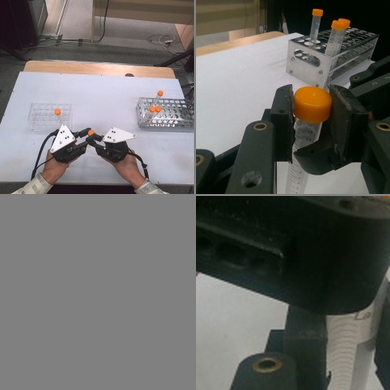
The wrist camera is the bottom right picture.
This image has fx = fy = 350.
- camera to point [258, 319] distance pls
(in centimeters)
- 23.5 cm
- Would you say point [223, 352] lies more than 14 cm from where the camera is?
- yes
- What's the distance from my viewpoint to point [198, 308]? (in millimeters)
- 250 mm
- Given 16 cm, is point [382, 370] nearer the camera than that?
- yes
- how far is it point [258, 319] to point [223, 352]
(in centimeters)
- 3.3 cm
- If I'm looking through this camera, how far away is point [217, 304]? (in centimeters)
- 25.0 cm
